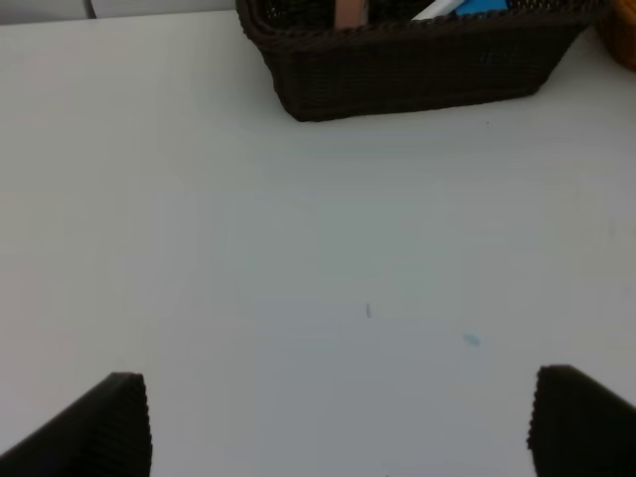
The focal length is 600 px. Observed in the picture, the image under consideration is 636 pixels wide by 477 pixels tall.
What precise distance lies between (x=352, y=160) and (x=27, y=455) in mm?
368

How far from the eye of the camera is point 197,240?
15.56 inches

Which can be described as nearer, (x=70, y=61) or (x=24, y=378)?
(x=24, y=378)

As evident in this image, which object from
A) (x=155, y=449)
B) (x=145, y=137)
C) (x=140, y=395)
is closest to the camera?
(x=140, y=395)

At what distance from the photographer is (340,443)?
314mm

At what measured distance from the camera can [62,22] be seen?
54.4 cm

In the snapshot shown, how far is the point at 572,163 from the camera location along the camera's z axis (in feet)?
1.431

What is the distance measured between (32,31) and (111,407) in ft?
1.742

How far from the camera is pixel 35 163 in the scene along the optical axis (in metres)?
0.438

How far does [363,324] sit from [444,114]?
19.7cm

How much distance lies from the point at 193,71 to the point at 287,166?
13.6 centimetres

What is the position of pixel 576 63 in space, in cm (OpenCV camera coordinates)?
(21.2, -15.0, 50.9)

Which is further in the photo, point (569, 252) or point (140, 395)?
point (569, 252)

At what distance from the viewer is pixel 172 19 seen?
547 mm

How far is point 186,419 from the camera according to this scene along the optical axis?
1.058 feet

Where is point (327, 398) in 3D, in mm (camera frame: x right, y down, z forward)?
(2, 85, 329)

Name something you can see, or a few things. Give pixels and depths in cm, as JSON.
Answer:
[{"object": "dark basket", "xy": [418, 75], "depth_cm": 42.3}]

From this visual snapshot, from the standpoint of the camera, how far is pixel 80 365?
342 mm
